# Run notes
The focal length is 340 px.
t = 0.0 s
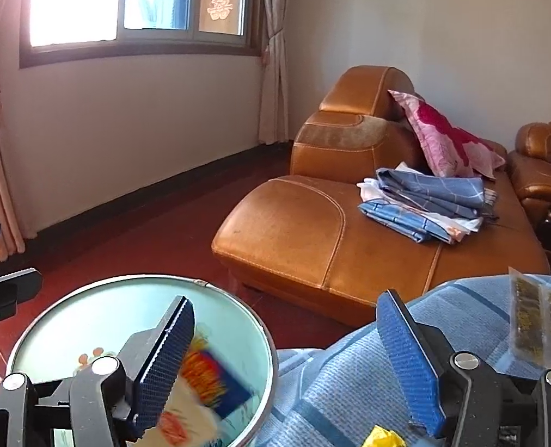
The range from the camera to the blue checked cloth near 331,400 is 0.182 m.
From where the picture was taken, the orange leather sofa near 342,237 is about 0.839 m away.
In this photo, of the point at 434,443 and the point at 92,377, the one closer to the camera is the point at 92,377.
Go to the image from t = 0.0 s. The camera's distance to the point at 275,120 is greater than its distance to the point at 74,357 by 2.242 m.
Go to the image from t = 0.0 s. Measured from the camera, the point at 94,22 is 1.158 m away.
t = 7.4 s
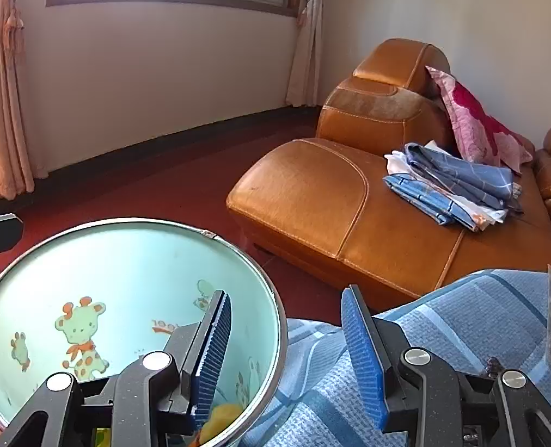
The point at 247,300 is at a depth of 0.244 m.
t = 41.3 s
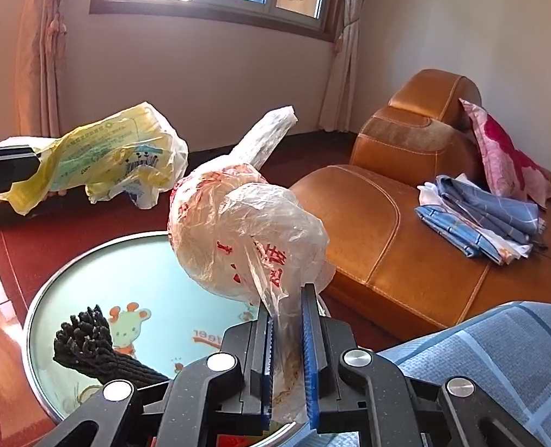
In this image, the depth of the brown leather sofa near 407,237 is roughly 0.781 m.
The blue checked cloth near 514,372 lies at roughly 0.175 m from the camera.
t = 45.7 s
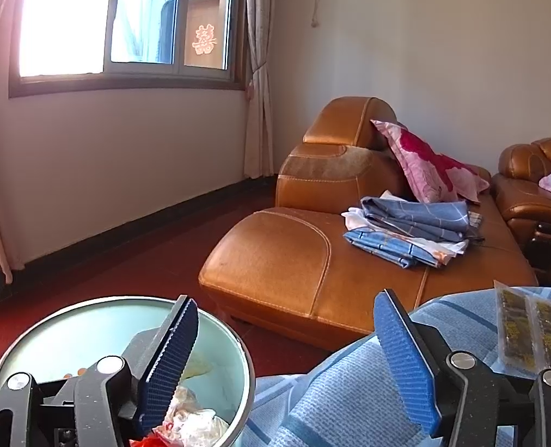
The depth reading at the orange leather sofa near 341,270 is 0.825 m.
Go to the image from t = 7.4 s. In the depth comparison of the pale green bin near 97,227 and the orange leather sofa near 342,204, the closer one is the pale green bin.
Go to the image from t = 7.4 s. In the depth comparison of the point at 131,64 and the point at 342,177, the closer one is the point at 342,177.
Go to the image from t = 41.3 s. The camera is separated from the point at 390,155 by 1.069 m.
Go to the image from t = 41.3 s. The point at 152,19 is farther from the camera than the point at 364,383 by 1.096 m.
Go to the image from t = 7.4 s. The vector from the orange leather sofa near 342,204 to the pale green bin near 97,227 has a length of 0.637 m.
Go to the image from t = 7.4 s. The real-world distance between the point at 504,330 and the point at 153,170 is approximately 1.607 m.
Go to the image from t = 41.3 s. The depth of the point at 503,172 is 1.079 m.
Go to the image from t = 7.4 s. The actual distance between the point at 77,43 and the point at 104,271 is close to 1.248 m.
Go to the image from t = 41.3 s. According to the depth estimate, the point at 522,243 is 0.721 m from the camera.
